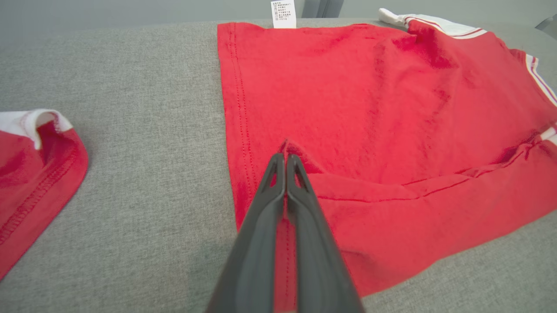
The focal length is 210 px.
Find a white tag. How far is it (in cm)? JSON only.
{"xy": [287, 18], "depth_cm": 22.4}
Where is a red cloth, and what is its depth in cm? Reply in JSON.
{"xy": [411, 112], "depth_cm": 18.8}
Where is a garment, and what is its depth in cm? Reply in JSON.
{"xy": [43, 154], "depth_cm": 12.5}
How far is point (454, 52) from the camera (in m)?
0.225
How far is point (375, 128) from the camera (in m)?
0.172
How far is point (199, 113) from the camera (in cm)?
16.6
